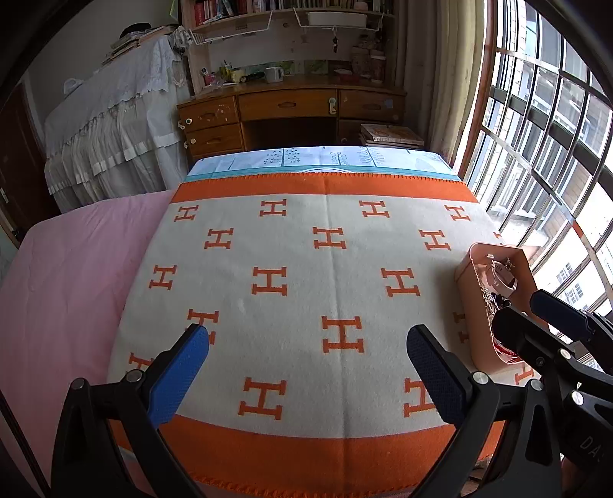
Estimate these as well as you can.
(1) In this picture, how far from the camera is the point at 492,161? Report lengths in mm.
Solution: 675 millimetres
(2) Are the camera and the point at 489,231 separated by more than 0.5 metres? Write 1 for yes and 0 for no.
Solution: 0
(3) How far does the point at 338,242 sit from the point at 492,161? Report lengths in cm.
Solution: 88.0 centimetres
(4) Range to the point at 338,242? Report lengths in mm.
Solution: 342 millimetres
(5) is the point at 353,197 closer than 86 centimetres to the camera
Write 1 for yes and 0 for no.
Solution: 1
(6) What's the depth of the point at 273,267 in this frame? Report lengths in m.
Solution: 0.319 metres
